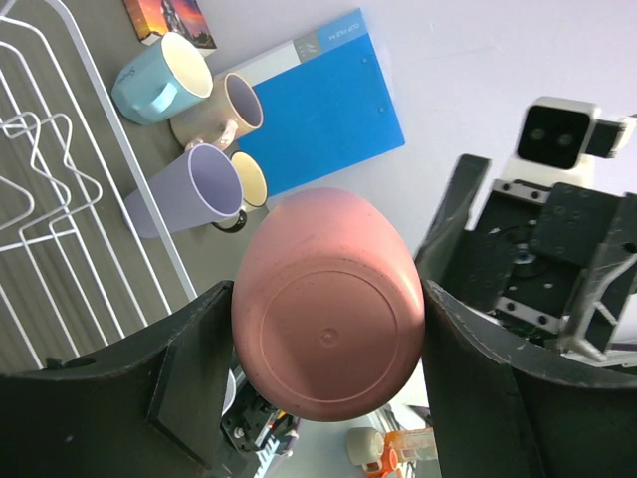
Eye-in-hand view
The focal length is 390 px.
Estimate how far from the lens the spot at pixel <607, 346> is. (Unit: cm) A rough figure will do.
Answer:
Looks like 22 centimeters.
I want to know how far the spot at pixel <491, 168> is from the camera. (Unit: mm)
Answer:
Estimated at 686 millimeters.
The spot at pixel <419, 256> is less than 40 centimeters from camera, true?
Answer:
yes
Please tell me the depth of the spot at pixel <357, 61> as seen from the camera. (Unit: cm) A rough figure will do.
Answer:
It's roughly 66 centimeters from the lens.
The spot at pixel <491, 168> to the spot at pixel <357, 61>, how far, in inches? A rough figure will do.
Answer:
Just about 12 inches.
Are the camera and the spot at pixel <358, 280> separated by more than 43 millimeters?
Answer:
yes
